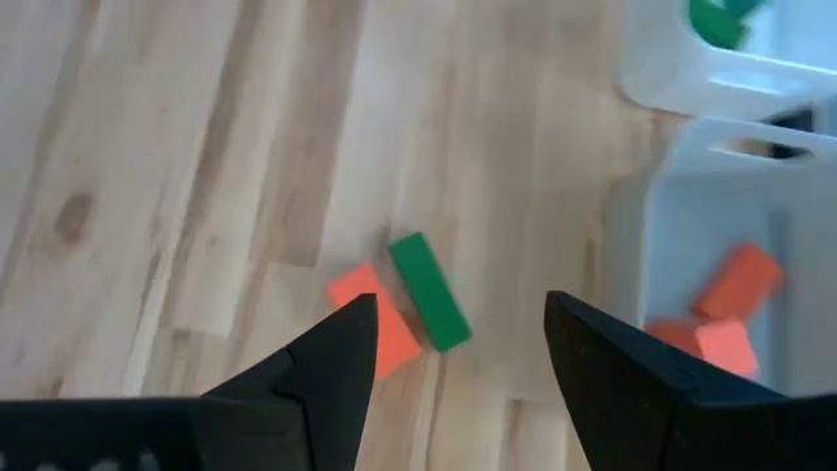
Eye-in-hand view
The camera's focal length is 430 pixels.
Operator: In OpenGL-style texture coordinates with v = 0 at the bottom of the image, which has the smaller v, the red block seen at (713, 340) or the green block seen at (411, 253)?
[A] the red block
[B] the green block
Robot: A
Operator: A lid slides in horizontally and hides the red block seen at (713, 340) only after hiding the green block seen at (411, 253). From which side of the image does it enter: right or left?
[A] right
[B] left
Robot: B
Operator: Which of the gripper's sides, left or right, faces away from the red block seen at (713, 340) from the wrist camera's view?
[A] left
[B] right
Robot: A
Operator: Starting at the salmon block seen at (746, 281) and applying the offset to the green block seen at (411, 253) twice, on which side of the green block seen at (411, 253) do you land, right or left?
[A] left
[B] right
Robot: A
Operator: In image coordinates where y increases downward, which object has the smaller y value: the red block seen at (713, 340) or the green block seen at (411, 253)?
[A] the red block
[B] the green block
Robot: B
Operator: If the photo were rotated 180 degrees, which side would the salmon block seen at (746, 281) end up on, left or right?
[A] right
[B] left
Robot: B
